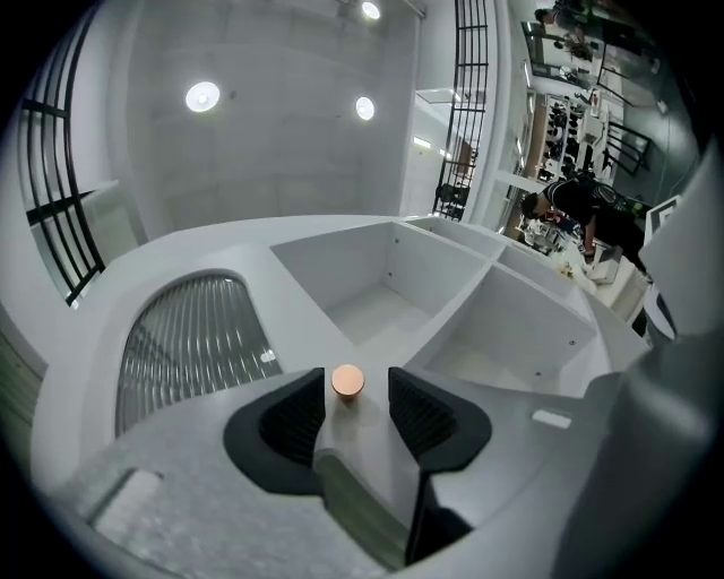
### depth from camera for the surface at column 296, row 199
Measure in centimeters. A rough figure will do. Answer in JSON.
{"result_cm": 394}

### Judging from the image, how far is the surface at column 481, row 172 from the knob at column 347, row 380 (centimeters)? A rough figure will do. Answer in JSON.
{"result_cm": 459}

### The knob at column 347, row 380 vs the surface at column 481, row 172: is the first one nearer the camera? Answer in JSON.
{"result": true}

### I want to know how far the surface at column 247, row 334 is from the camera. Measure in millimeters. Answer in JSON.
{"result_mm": 148}

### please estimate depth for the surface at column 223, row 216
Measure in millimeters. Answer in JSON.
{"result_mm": 3083}

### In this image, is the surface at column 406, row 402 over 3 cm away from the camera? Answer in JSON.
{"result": true}

